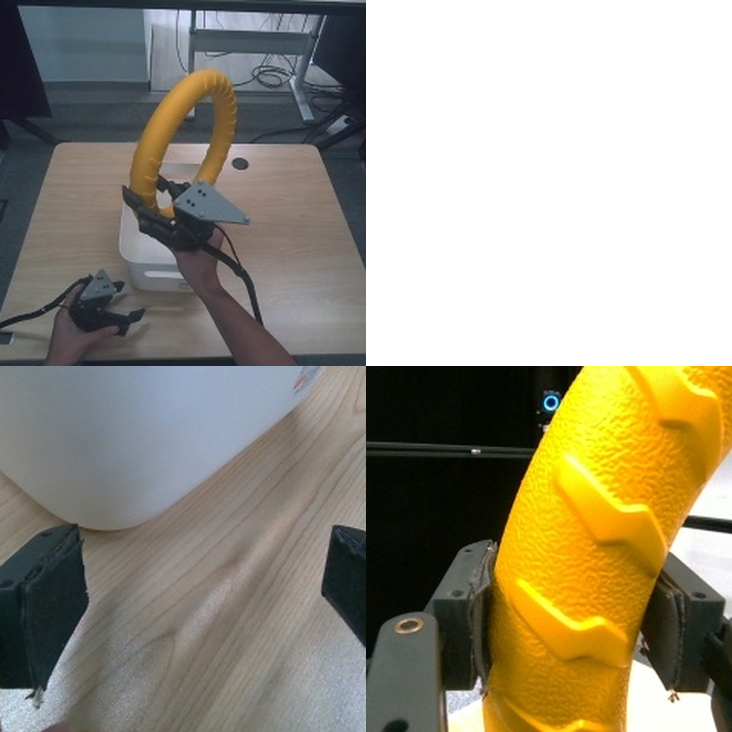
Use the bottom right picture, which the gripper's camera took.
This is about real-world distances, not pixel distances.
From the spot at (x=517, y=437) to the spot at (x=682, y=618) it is 133 cm.
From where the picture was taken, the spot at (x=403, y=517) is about 107 cm away.
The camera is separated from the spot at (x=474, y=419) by 118 cm.
